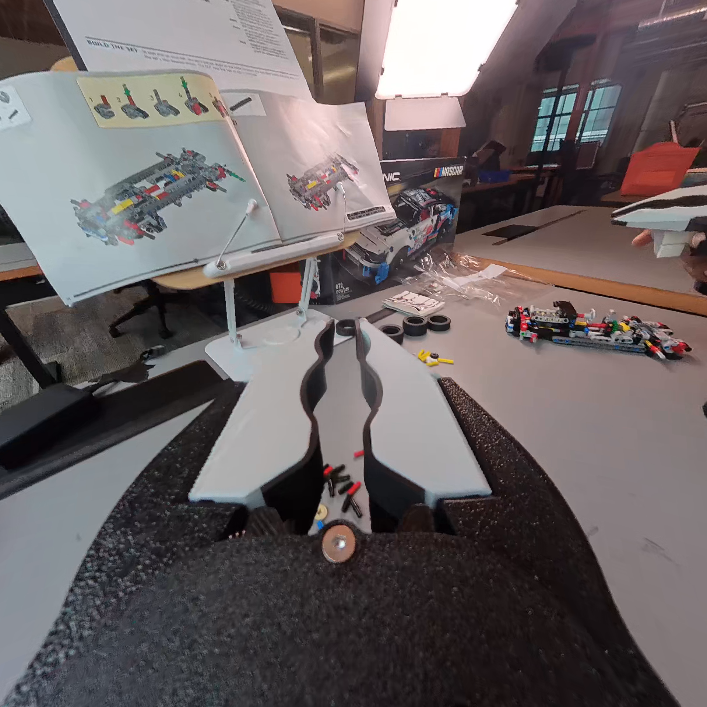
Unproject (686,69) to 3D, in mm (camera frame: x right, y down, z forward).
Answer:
(4090, -3489, 3638)

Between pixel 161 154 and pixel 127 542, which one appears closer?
pixel 127 542

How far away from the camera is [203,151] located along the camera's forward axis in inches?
13.22

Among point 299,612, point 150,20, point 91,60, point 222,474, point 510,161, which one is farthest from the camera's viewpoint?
point 510,161

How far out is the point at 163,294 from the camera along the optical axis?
7.102 feet

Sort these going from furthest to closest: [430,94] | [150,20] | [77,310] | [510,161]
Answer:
[510,161]
[77,310]
[430,94]
[150,20]

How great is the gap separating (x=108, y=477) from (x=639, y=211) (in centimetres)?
64.3

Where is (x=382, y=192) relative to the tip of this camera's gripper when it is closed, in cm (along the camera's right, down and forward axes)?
(5.1, -27.1, 37.4)

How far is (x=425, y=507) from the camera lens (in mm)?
61

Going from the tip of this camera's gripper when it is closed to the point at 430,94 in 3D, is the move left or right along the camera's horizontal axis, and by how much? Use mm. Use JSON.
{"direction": "right", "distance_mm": 166}

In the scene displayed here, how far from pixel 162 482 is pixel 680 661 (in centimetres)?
30.2

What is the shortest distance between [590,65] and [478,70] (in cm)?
562.5

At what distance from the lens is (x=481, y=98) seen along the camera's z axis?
0.622 meters

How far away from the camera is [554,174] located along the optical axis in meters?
3.910

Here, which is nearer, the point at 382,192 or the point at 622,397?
the point at 622,397

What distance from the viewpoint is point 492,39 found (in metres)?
0.528

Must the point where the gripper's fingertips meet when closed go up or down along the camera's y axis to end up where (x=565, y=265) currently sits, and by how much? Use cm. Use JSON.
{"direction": "up", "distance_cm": 19.2}

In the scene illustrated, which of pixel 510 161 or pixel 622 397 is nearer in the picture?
pixel 622 397

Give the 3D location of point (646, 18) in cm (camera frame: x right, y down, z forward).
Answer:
(367.7, -420.9, 372.4)

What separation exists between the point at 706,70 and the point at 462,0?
19.274 ft

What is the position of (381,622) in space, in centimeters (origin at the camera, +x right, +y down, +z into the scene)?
(0.4, 3.9, 4.3)

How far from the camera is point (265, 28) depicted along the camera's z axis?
423mm

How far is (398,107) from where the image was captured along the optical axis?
0.633m

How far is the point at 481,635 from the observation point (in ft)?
0.137

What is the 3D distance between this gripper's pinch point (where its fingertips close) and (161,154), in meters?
0.329

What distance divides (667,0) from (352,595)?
22.582ft

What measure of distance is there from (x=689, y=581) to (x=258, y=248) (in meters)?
0.488
